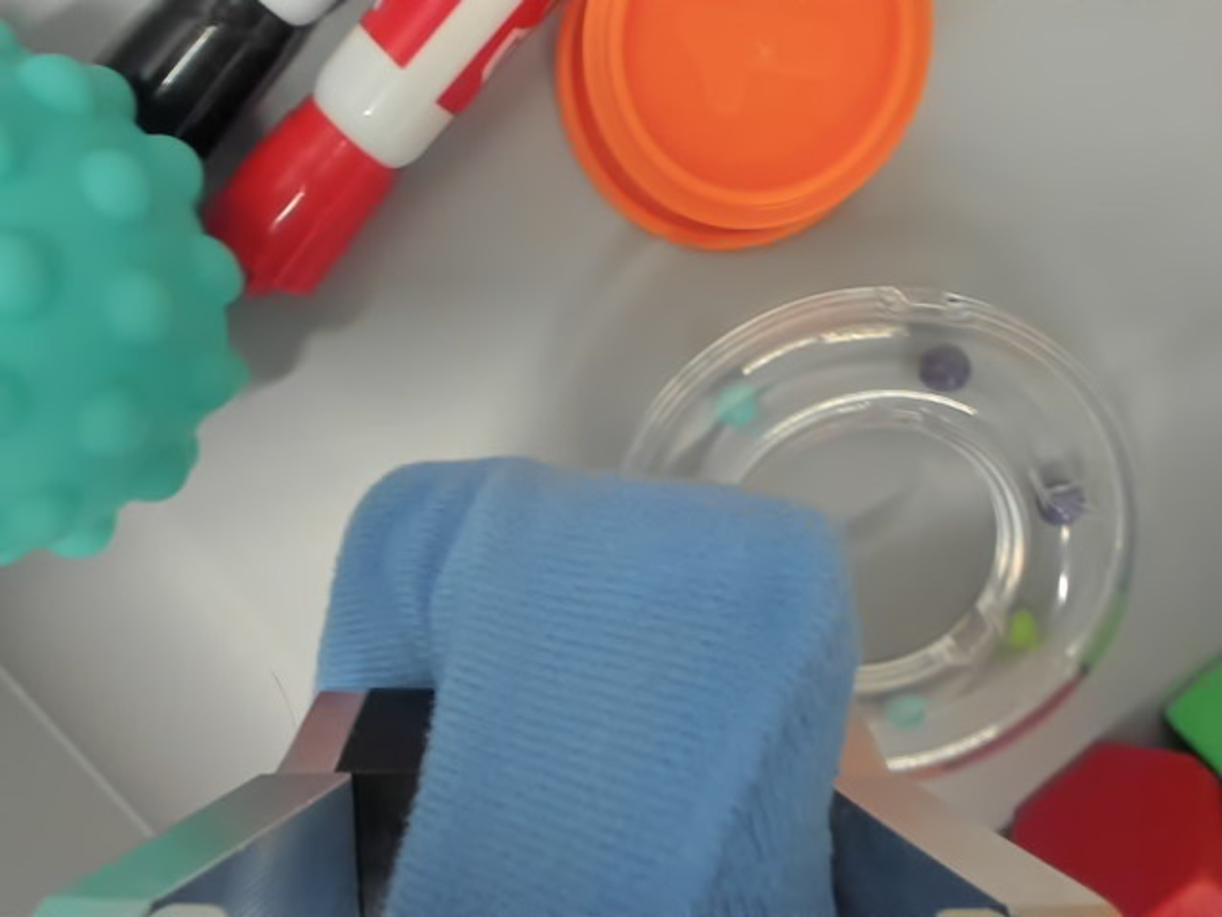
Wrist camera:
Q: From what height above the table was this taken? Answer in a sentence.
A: The camera is 15.5 cm above the table.
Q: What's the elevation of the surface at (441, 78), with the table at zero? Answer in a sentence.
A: Measured up from the table, the surface at (441, 78) is at 1.5 cm.
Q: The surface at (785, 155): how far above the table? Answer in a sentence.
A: The surface at (785, 155) is 3.0 cm above the table.
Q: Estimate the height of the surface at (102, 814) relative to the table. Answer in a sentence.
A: Relative to the table, the height of the surface at (102, 814) is 2.0 cm.
